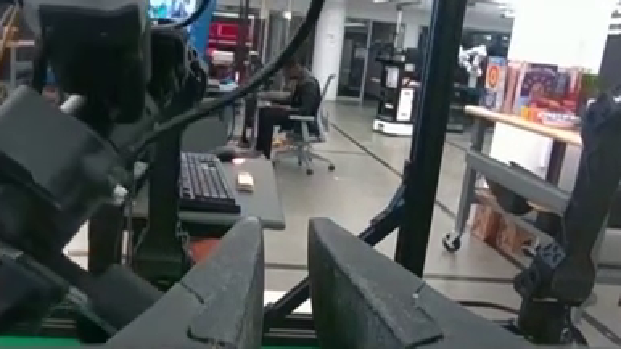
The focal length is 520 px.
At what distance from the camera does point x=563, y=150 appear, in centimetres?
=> around 327 cm
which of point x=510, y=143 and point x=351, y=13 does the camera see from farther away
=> point x=351, y=13
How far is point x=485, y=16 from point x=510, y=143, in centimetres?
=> around 165 cm
